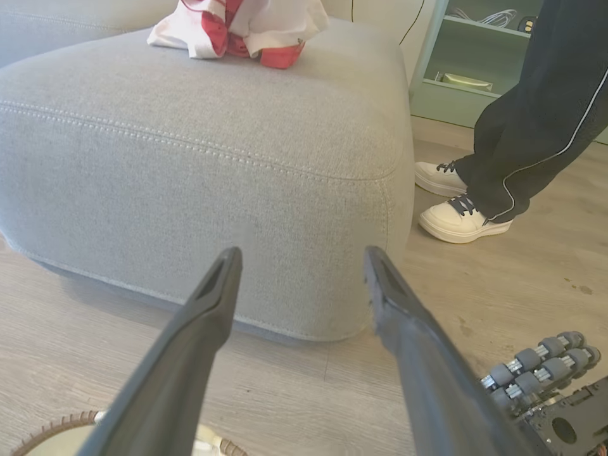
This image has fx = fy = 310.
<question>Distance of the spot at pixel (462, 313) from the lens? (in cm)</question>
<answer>61.8 centimetres</answer>
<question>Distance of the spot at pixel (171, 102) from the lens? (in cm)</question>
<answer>31.6 centimetres</answer>
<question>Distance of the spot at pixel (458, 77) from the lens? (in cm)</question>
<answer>141.2 centimetres</answer>
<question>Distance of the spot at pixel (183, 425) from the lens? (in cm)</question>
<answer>6.2 centimetres</answer>
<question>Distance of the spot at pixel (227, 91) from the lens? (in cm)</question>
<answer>33.5 centimetres</answer>
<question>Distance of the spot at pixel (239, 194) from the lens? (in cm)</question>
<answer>29.7 centimetres</answer>
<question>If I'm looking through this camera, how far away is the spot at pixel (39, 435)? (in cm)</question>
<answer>25.5 centimetres</answer>
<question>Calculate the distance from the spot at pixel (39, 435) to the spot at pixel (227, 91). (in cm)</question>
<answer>35.8 centimetres</answer>
